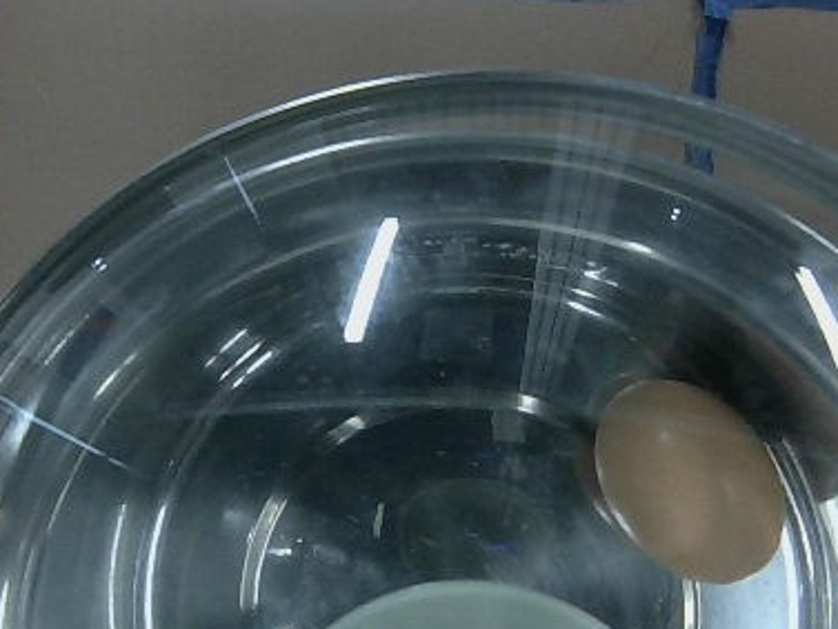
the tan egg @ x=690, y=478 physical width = 2.3 inches
